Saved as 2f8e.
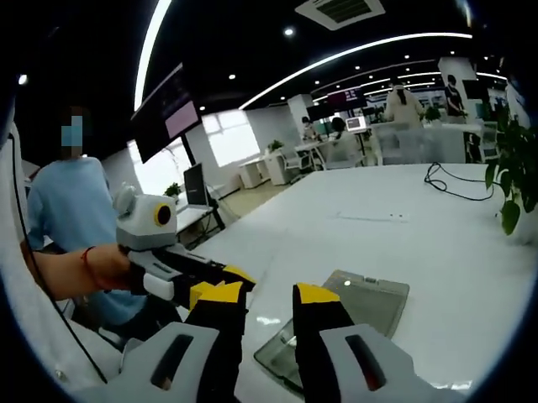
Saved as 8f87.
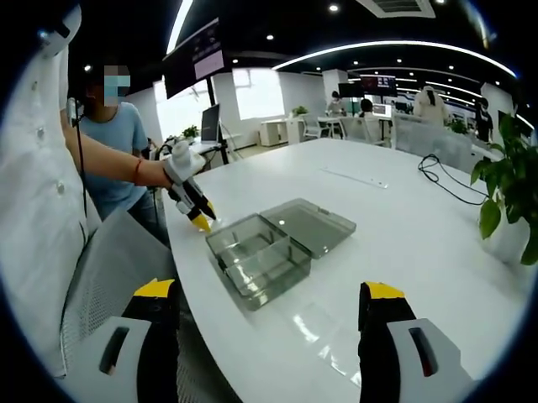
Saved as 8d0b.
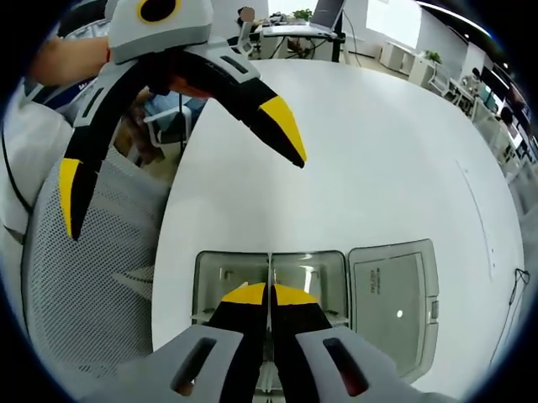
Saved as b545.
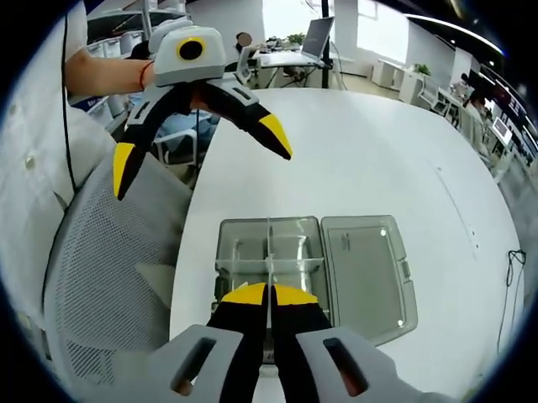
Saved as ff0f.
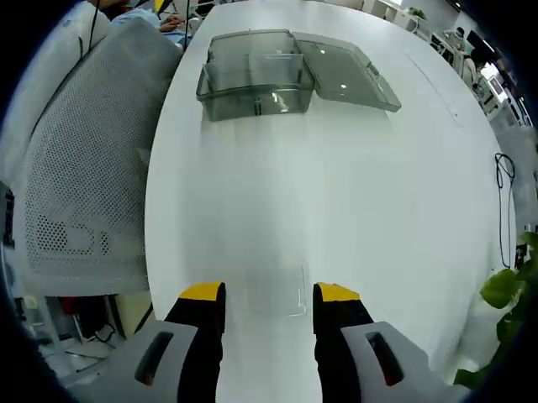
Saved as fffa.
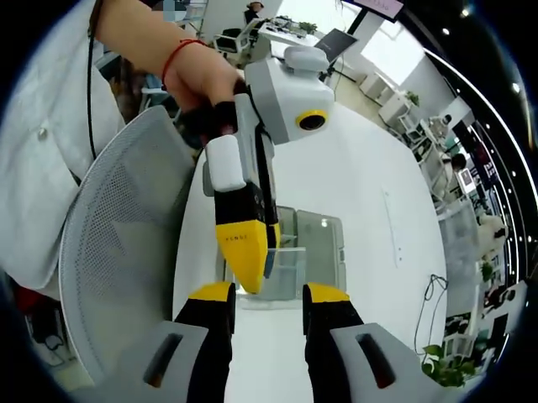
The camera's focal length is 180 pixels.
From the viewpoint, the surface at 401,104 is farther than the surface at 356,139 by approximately 1.8 m.
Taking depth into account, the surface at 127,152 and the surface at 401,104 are 4.0 m apart.
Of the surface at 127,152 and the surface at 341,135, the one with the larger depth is the surface at 341,135.
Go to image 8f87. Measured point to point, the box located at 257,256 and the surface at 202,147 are 0.9 m apart.
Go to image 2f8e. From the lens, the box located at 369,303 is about 0.2 m away.
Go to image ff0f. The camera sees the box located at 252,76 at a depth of 0.2 m.
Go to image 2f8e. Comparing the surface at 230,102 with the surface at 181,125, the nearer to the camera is the surface at 181,125.
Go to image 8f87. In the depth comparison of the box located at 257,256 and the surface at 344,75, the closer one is the box located at 257,256.
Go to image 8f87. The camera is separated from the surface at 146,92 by 3.3 m.
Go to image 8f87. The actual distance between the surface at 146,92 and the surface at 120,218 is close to 5.3 m.
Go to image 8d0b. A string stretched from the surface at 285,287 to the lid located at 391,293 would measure 0.1 m.
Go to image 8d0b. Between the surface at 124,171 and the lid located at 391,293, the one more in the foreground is the lid located at 391,293.
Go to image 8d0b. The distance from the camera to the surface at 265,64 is 0.4 m.
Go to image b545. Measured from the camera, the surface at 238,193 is 0.3 m away.
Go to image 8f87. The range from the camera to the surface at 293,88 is 5.2 m.
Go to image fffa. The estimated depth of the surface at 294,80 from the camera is 0.1 m.
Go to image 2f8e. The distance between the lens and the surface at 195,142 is 4.6 m.
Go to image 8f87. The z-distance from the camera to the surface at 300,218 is 0.4 m.
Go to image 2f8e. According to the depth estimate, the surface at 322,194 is 0.8 m from the camera.
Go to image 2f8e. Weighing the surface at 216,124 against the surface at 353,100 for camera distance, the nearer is the surface at 353,100.
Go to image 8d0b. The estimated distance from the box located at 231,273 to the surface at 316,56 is 2.6 m.
